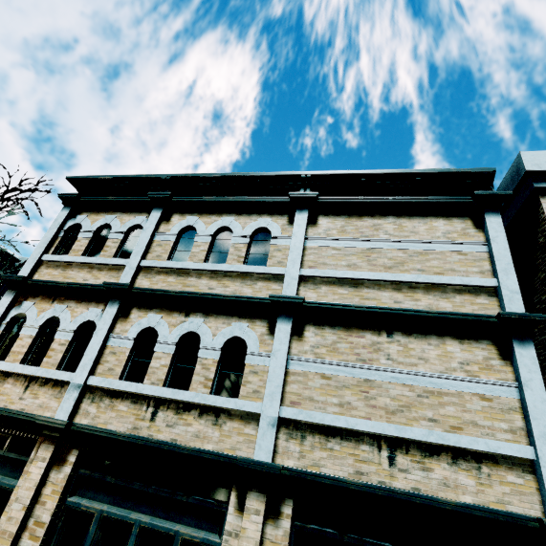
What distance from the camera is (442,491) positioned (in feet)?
14.2

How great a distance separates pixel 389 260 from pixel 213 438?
15.8ft

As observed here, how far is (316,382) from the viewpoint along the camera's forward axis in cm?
538

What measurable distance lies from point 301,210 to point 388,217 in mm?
1998

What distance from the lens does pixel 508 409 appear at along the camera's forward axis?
4.72 metres

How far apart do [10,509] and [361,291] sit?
23.5ft

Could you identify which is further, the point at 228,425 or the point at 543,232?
the point at 543,232

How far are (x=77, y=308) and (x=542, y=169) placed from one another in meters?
10.9

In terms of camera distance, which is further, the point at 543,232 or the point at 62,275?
the point at 62,275

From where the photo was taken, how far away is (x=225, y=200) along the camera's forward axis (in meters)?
7.96

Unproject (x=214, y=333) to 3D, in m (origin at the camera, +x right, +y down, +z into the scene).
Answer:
(-1.19, 1.23, 6.22)

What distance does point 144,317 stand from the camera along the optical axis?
21.9 feet

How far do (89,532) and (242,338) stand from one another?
12.9ft

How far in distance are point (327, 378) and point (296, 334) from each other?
3.25 ft

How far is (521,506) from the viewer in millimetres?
4110

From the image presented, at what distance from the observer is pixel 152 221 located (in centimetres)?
803

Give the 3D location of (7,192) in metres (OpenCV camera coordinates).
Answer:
(-8.79, -2.65, 10.12)

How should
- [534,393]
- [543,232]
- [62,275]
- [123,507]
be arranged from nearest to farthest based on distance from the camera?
[534,393], [123,507], [543,232], [62,275]

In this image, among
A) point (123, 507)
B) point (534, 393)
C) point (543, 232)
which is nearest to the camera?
point (534, 393)

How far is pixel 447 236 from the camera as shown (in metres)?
6.51

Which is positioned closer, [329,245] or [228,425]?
[228,425]

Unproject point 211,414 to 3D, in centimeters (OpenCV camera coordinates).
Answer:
(-109, 252, 539)

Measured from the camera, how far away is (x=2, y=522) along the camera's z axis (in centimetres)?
503
